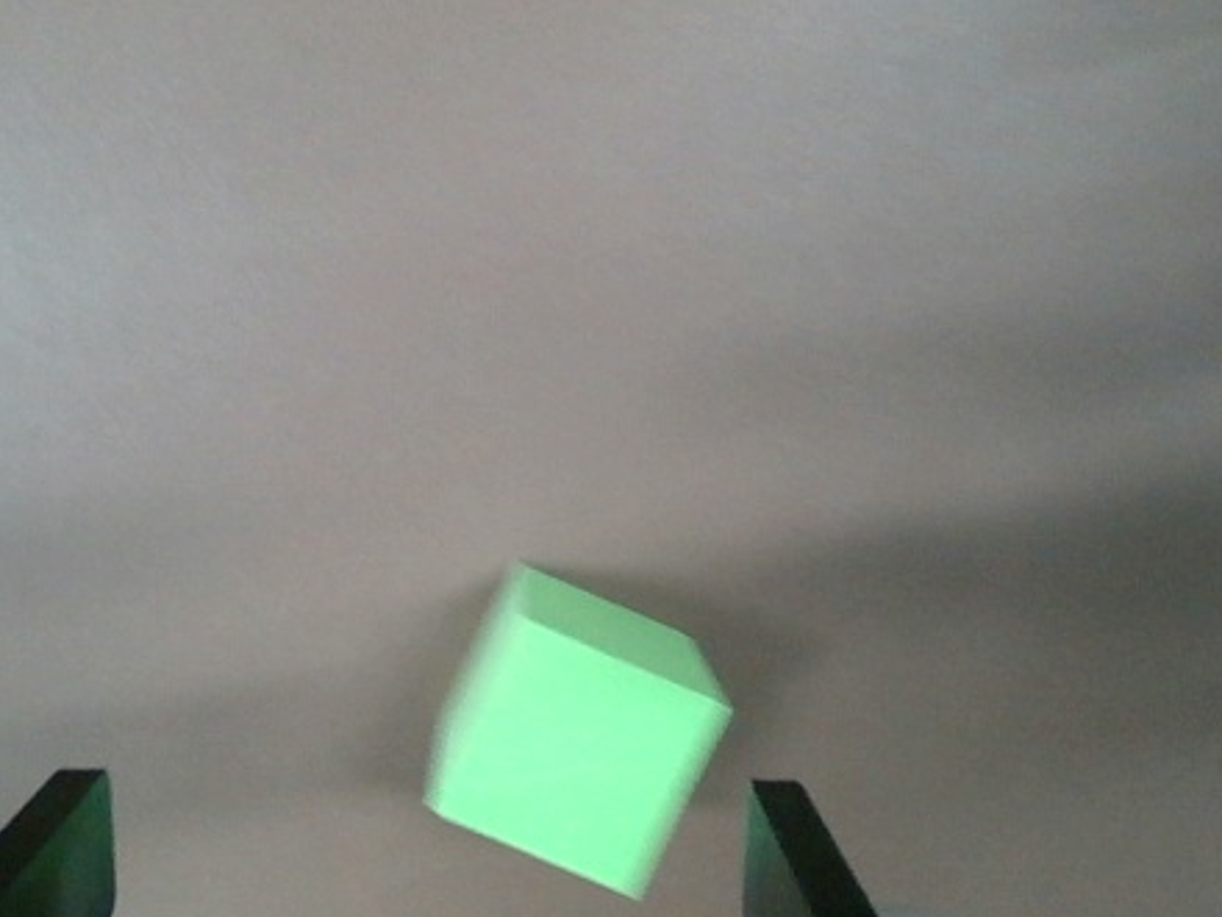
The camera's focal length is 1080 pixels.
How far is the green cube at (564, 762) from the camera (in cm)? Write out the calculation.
True size ≈ 7.5 cm
Opposite edges: (525, 852), (631, 613)
Size in pixels = √((631 - 525)² + (852 - 613)²) = 261 px
Depth = focal length × true size / size in pixels = 1080 × 7.5 / 261 = 31.0 cm
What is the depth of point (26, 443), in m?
0.341
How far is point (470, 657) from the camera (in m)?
0.348
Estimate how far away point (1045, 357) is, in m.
0.335
